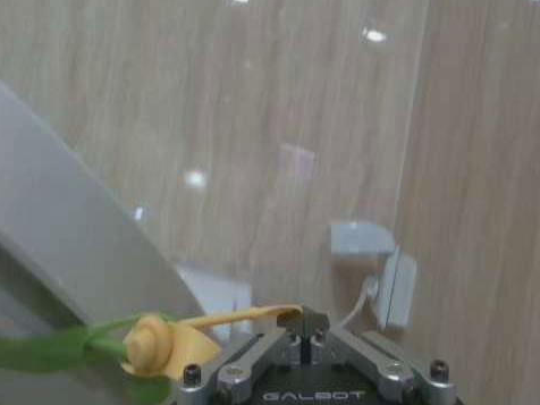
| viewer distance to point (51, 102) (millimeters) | 737 |
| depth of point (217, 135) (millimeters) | 727 |
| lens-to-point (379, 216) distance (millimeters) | 704 |
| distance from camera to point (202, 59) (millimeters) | 734 |
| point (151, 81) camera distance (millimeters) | 735 |
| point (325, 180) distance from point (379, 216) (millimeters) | 118 |
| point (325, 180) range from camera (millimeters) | 711 |
